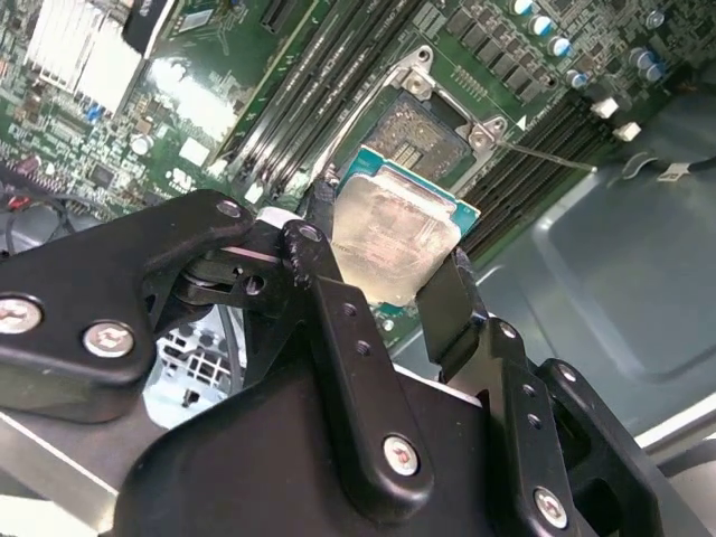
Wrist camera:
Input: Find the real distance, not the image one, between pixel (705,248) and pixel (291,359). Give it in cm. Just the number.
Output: 18.6
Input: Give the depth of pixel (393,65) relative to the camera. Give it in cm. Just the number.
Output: 22.1
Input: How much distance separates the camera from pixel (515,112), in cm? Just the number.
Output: 23.6
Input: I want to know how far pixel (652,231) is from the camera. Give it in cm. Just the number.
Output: 20.9
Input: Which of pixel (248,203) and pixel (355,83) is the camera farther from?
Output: pixel (248,203)
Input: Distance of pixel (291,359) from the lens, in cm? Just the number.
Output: 9.3
